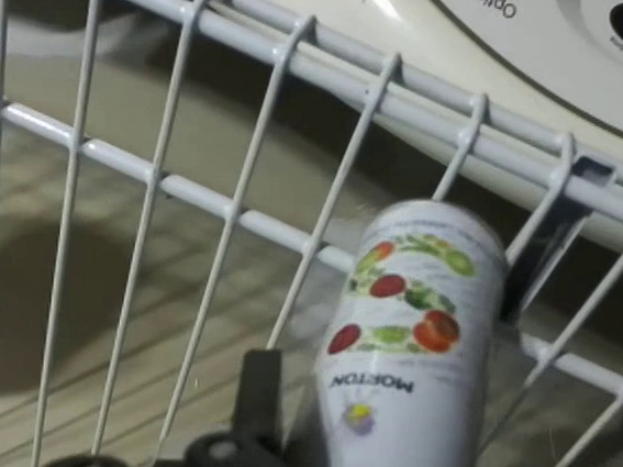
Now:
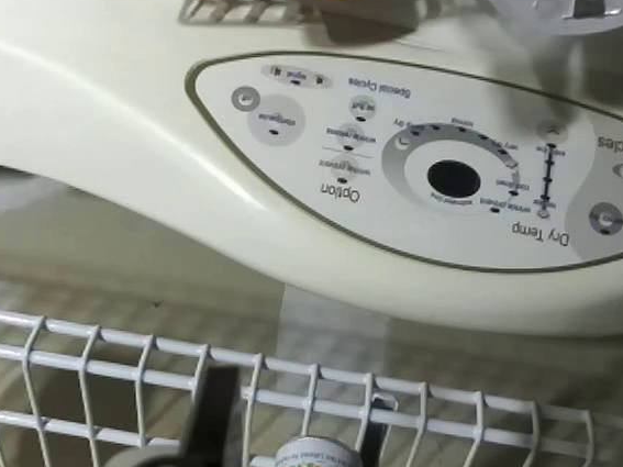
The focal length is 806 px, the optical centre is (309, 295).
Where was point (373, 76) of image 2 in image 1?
out of view
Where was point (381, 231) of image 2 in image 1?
[537, 63]
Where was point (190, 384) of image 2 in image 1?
[276, 49]
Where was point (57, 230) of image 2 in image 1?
[72, 90]
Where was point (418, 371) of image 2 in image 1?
hidden
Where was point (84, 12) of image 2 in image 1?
out of view
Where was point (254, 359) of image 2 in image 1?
[386, 54]
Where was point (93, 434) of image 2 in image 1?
[78, 142]
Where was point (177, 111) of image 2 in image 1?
out of view
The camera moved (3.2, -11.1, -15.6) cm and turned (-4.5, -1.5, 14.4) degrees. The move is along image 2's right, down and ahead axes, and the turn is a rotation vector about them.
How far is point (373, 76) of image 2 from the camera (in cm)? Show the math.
In image 1: out of view, so can't triangulate
Depth ≈ 52.7 cm
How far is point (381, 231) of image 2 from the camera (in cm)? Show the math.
In image 1: (537, 63)
Lens distortion: small
Corrected for the turn = (537, 63) rotated by (4.5, 1.5, -14.4) degrees = (491, -63)
Disparity in y = -63 - 231 = -294 px
Pixels from centre = -63 - 295 = -358 px
Depth = (focal length · move down - pixels from centre · move ahead) / disparity = (806 · (-11.1) - (-358) · (-15.6)) / (-294) = (-8946.6 - 5584.8) / (-294) = -14531.4 / (-294) = 49.4 cm
